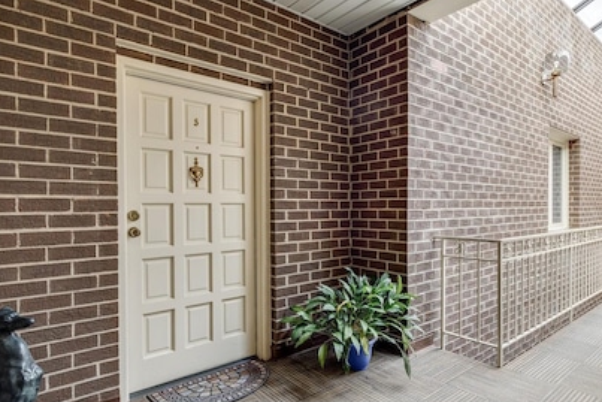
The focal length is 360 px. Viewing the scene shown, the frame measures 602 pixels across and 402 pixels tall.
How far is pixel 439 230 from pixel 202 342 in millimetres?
1931

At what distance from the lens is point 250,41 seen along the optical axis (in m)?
2.61

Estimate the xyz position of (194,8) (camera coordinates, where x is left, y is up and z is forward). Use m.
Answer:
(0.62, 1.18, 2.42)

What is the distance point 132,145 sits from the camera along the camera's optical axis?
233cm

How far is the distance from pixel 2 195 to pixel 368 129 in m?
2.22

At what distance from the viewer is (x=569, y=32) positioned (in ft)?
14.7

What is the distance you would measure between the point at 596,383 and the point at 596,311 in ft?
5.93

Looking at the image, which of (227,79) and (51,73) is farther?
(227,79)

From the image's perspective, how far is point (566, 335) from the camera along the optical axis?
279 centimetres

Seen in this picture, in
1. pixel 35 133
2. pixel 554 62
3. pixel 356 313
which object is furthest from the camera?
pixel 554 62

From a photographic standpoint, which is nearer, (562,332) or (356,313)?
(356,313)

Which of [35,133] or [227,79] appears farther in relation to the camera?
[227,79]

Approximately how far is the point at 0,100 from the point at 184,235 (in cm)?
108

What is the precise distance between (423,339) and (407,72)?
203cm

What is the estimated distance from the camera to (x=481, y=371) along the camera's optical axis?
90.1 inches

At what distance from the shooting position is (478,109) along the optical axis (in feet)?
10.4

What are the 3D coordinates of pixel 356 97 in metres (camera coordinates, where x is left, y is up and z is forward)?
(-0.48, 0.85, 3.02)

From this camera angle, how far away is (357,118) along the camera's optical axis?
9.86ft

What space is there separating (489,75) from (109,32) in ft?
9.96

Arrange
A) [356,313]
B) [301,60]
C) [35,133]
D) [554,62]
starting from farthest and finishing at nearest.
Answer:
1. [554,62]
2. [301,60]
3. [356,313]
4. [35,133]

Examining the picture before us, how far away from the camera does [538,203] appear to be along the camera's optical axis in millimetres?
3955

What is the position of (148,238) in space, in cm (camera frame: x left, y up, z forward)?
(89, -23, 238)

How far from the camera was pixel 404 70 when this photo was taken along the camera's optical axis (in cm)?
264
